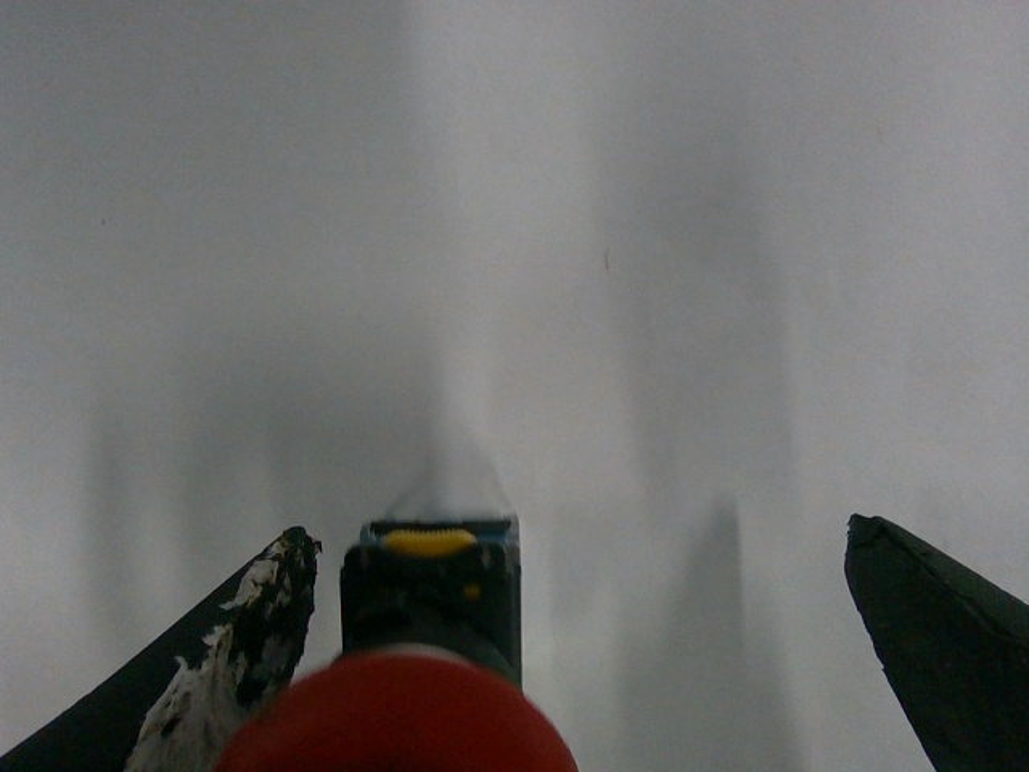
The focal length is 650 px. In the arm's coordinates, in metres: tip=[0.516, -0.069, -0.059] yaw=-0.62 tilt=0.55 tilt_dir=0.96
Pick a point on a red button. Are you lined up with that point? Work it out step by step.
Red button: at (399, 714)
Where the gripper would land: (581, 524)
Offset right in the image ≈ -0.020 m
Offset up in the image ≈ -0.006 m
Image right, in the arm's axes = (cos(yaw), sin(yaw)) = (cos(-0.62), sin(-0.62)) = (0.814, -0.581)
Image up, in the arm's axes = (-sin(yaw), cos(yaw)) = (0.581, 0.814)
Move = offset right × image right + offset up × image up = -0.020 × (0.814, -0.581) + (-0.006) × (0.581, 0.814) = (-0.020, 0.007) m
Goal = tip + move = (0.516, -0.069) + (-0.020, 0.007) = (0.496, -0.062) m
Distance to move = √((-0.020)² + 0.007²) = 0.021 m
Lined up (within 0.02 m)? 0.021 ≥ 0.02, so no
